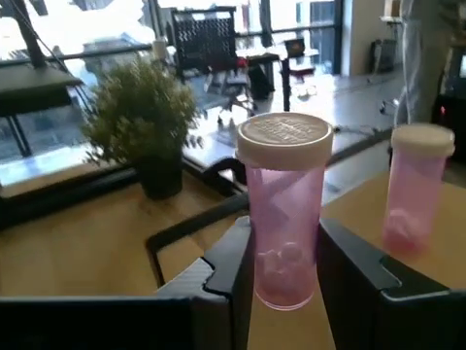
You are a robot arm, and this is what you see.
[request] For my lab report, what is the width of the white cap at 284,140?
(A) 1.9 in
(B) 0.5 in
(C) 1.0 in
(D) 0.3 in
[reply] C
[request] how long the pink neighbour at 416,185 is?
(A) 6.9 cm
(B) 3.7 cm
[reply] A
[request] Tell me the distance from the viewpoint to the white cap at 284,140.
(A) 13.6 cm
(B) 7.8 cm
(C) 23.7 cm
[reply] B
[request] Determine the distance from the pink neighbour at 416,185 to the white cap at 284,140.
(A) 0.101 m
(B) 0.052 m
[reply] A
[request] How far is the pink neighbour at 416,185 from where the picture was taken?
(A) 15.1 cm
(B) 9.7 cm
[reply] A
